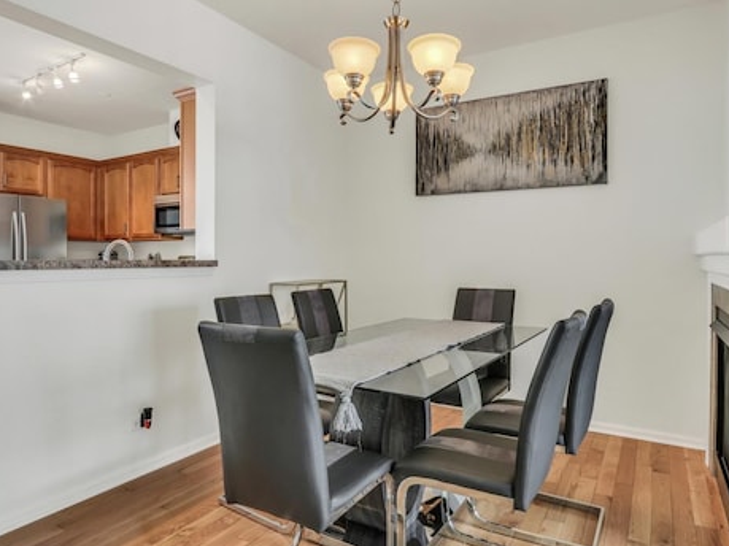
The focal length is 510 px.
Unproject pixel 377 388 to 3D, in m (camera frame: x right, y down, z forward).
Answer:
(0.04, 0.37, 1.65)

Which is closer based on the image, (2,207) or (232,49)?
(232,49)

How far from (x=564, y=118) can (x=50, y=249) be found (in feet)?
15.0

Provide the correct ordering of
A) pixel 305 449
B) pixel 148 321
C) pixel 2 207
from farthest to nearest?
pixel 2 207
pixel 148 321
pixel 305 449

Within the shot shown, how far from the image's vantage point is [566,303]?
328 cm

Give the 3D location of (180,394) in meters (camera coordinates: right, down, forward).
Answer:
(-1.03, 0.68, 2.91)

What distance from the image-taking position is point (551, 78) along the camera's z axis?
3.24 meters

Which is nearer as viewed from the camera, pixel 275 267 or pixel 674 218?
pixel 674 218

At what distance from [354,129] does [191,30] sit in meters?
1.58

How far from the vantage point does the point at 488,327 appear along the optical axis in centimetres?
272

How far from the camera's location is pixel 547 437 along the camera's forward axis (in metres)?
1.58

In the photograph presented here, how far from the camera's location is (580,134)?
313 centimetres

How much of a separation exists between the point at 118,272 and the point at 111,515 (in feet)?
3.58

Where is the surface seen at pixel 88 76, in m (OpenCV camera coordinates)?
(-2.08, -1.49, 3.82)

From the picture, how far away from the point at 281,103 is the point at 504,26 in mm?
1554

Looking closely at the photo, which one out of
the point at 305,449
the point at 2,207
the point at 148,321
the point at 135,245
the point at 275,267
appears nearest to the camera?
the point at 305,449

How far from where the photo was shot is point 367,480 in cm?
160

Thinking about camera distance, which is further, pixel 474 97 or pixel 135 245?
pixel 135 245

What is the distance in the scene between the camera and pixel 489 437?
6.33ft

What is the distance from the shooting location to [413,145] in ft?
12.5

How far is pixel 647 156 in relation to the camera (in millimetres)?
2985

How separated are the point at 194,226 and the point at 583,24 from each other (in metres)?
2.72

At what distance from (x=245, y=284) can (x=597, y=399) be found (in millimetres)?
2366
